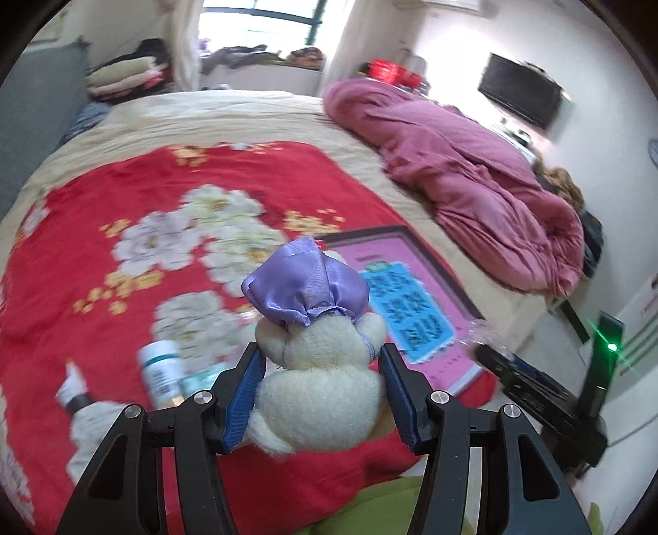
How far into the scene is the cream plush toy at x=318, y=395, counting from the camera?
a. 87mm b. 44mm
a. 87mm
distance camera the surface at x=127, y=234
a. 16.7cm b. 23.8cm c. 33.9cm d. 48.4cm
c. 33.9cm
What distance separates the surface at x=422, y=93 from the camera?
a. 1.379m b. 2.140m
b. 2.140m
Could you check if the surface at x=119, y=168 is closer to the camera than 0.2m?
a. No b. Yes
a. No
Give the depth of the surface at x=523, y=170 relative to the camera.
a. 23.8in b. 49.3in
a. 23.8in
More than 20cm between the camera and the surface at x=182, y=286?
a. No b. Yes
b. Yes
